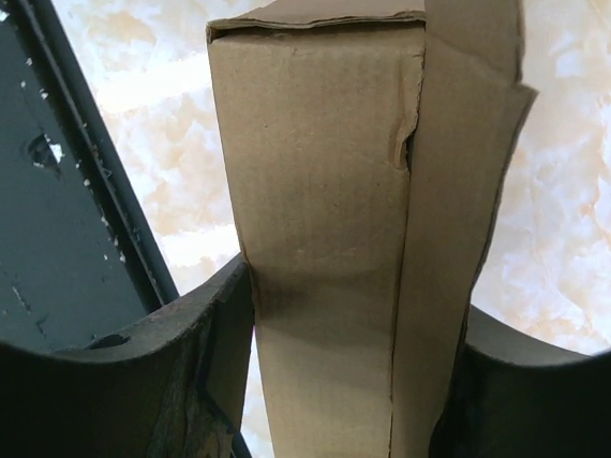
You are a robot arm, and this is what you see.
How far is the box located at 363,249 displaced sideways from the gripper fingers?
Answer: Right by 1.1 cm
At what distance from the camera does the box located at 363,249 appear?
Answer: Approximately 11.1 cm
